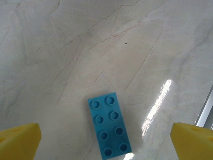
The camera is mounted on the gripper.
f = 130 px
Operator: How far past the fingertips, in the pointing direction, is the brick at (109, 125) in cm? Answer in JSON.
Robot: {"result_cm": 3.3}
Operator: lateral delta fingertips to the brick at (109, 125)
Use cm. Answer in JSON. Use signs: + is right.
Robot: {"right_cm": 0.5}
